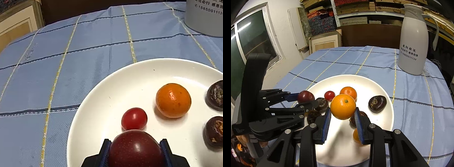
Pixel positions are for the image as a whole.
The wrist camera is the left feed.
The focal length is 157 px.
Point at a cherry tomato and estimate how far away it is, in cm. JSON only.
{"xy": [134, 118], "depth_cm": 17.7}
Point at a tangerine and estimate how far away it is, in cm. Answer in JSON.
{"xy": [173, 100], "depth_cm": 17.8}
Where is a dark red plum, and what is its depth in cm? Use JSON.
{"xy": [136, 158], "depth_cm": 9.0}
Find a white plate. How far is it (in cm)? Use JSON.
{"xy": [127, 80], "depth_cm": 22.5}
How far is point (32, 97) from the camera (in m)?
0.25
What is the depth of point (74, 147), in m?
0.16
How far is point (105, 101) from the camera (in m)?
0.21
